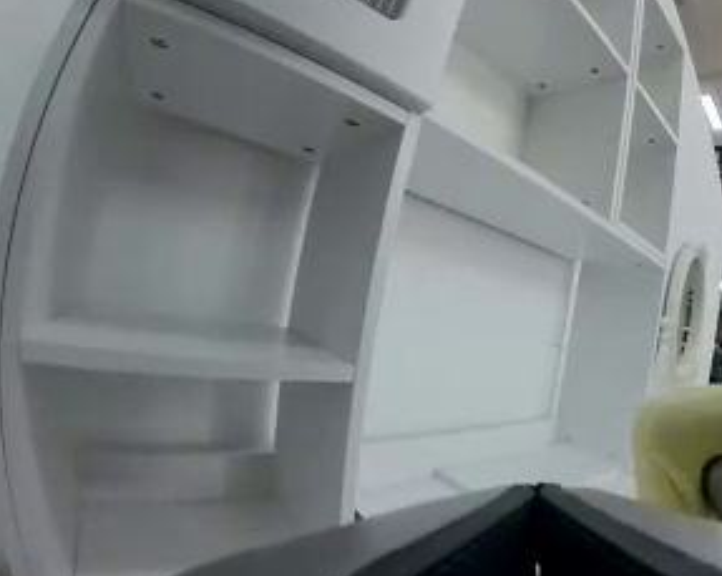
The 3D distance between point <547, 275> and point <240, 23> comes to 807 millimeters.
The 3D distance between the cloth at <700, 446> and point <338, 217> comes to 405 millimeters.
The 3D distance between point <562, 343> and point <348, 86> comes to 840 millimeters.
